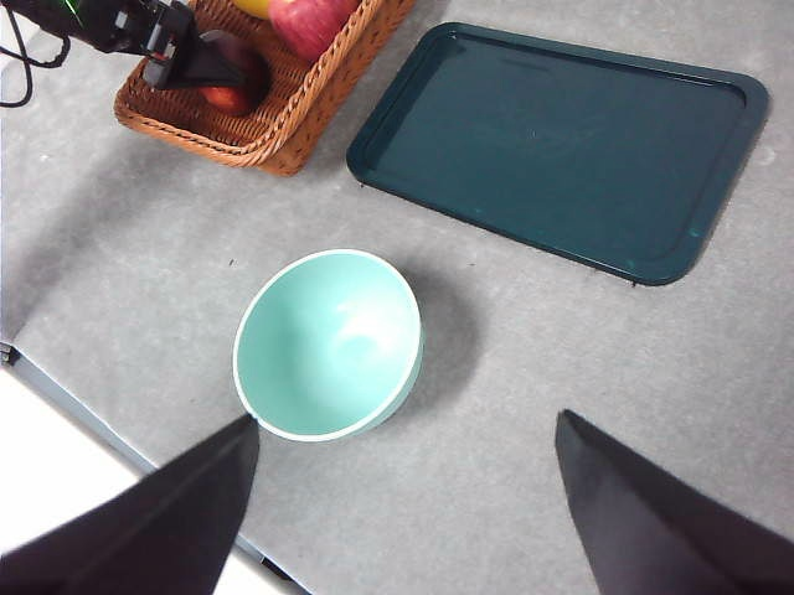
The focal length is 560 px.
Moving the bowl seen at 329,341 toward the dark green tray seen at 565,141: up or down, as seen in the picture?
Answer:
Up.
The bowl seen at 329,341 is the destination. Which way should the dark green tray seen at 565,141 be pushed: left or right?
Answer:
Left.
